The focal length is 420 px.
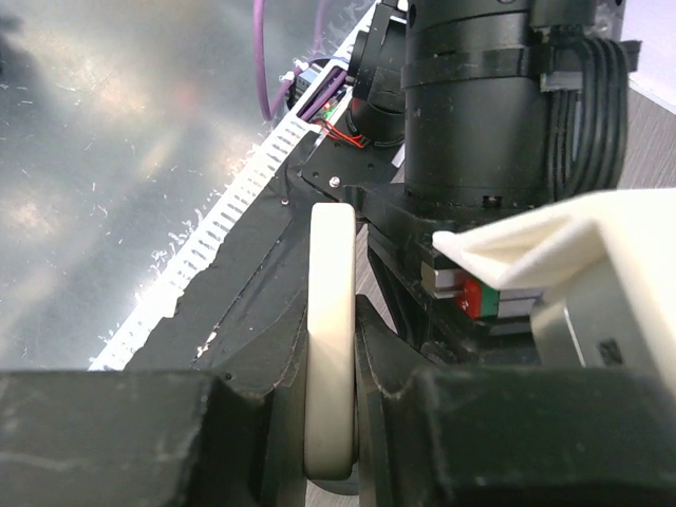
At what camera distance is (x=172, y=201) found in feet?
1.276

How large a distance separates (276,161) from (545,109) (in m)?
0.339

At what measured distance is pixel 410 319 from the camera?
0.166 m

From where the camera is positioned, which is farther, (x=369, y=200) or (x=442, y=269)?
(x=369, y=200)

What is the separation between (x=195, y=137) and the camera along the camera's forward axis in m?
0.409

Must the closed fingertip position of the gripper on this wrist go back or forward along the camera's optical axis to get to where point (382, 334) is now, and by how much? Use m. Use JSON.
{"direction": "back", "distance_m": 0.049}

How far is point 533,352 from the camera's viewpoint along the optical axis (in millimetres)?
90

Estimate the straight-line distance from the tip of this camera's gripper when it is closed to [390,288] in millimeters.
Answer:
39

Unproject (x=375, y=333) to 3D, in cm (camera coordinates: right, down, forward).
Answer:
(0.9, 2.0, 10.1)

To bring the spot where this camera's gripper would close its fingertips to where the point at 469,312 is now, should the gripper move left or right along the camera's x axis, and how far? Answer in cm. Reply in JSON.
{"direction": "right", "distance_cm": 3.0}

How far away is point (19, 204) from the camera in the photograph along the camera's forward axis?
1.214ft

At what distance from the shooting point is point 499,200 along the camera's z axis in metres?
0.105

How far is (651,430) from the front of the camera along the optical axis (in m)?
0.031

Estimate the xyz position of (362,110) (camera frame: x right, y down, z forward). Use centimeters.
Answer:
(2.1, -13.3, 38.3)

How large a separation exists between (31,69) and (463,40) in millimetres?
473

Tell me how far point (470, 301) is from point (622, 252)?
44mm

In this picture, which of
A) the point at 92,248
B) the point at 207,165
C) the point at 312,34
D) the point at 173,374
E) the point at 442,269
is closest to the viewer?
the point at 173,374

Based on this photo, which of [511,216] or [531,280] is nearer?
[531,280]

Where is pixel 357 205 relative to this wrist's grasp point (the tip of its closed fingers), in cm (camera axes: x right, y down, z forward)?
(1.0, -3.6, 0.8)

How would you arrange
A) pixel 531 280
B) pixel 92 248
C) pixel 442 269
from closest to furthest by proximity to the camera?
pixel 531 280
pixel 442 269
pixel 92 248

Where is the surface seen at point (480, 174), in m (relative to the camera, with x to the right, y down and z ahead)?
(0.036, -0.020, 0.105)

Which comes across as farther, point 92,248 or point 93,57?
point 93,57

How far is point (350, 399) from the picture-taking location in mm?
96

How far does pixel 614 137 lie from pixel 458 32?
1.70 inches

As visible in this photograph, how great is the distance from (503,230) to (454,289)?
0.091 ft

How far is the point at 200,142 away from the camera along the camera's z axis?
40.8 cm

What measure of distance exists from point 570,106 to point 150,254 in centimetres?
35.9
